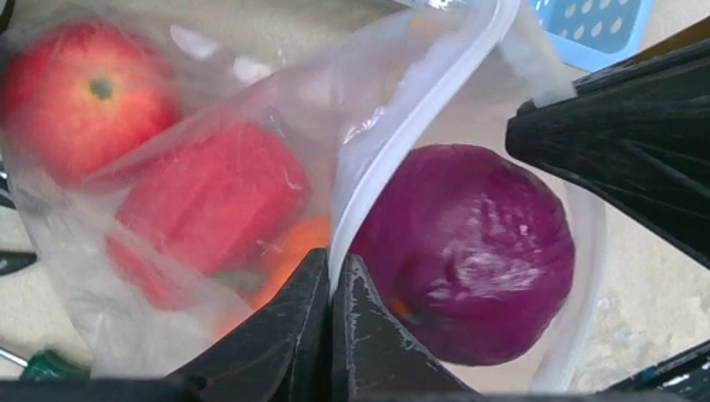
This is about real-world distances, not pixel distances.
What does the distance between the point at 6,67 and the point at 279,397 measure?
244 millimetres

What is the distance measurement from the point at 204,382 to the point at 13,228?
29.1 cm

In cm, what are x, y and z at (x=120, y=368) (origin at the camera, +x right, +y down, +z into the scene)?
(-12.3, 8.8, 33.0)

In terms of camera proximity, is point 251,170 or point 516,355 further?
point 251,170

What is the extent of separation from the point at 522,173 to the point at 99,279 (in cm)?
21.6

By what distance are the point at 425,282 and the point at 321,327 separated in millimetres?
94

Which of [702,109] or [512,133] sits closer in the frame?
[702,109]

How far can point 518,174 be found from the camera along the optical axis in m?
0.191

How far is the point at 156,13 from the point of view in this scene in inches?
12.39

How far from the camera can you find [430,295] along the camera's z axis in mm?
191

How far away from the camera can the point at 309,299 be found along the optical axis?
10.8 centimetres

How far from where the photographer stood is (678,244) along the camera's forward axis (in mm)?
160

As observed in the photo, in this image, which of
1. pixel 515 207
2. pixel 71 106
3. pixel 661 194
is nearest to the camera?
pixel 661 194

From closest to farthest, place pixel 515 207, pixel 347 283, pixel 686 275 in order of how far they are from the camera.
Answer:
pixel 347 283 → pixel 515 207 → pixel 686 275

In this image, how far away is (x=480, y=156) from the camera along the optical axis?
0.195 meters

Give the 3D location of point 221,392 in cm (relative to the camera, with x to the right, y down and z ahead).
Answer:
(-1.5, 2.1, 7.0)

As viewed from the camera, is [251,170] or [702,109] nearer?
[702,109]

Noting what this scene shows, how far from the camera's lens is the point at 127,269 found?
0.281 metres

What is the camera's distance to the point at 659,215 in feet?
0.529

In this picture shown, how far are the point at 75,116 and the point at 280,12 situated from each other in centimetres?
12.8

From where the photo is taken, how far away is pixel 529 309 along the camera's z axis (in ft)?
0.612

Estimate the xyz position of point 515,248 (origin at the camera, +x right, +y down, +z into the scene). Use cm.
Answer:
(4.8, 1.4, 18.4)
